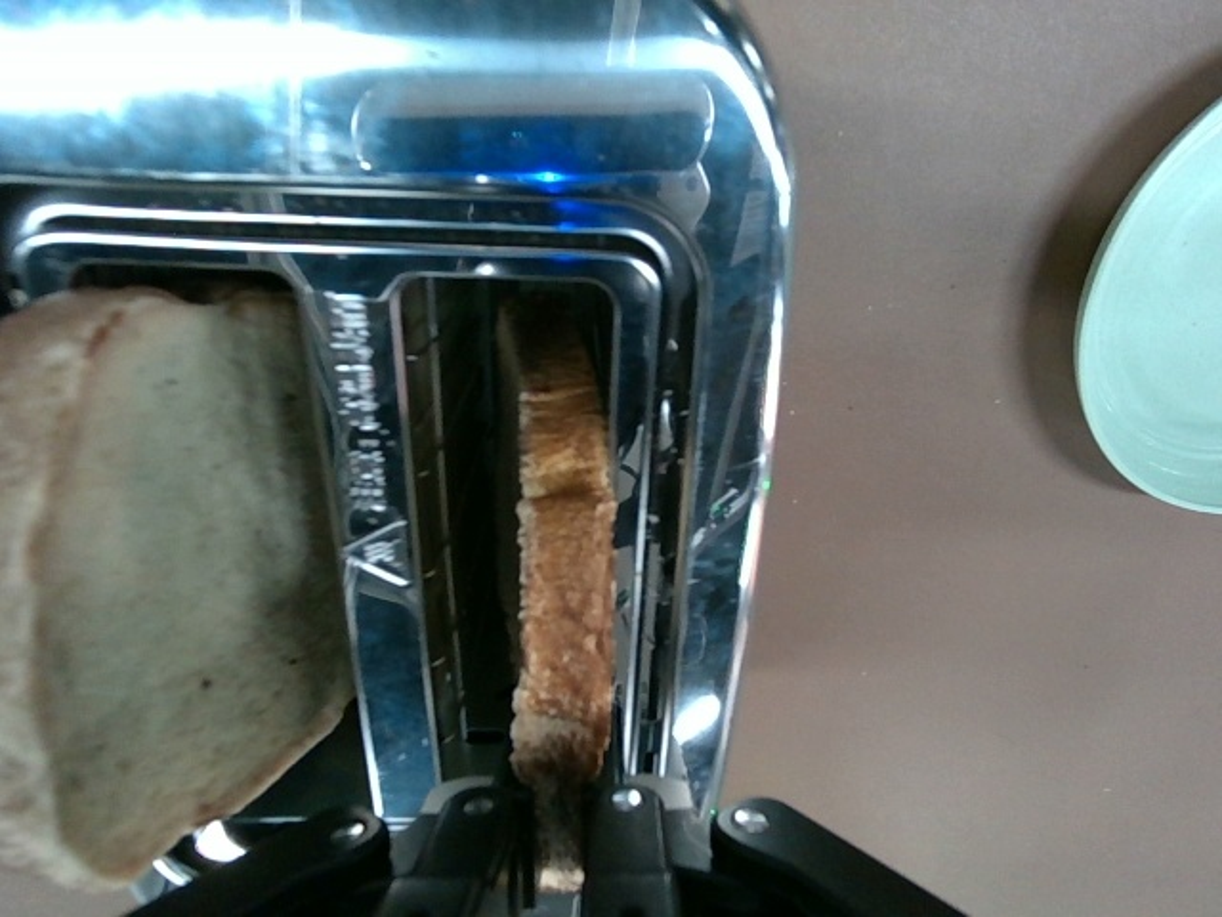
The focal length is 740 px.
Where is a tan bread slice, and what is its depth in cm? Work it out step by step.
Location: (176, 669)
Opposite edges: (175, 300), (175, 841)
Size in pixels = 841 - 300 = 541 px
Actual size ≈ 9.3 cm
Distance from the camera = focal length · actual size / size in pixels = 740 · 9.3 / 541 = 12.7 cm
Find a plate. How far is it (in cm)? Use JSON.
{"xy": [1148, 348], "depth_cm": 31.2}
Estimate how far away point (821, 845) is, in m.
0.104
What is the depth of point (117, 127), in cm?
10.6
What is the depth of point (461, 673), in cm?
17.4
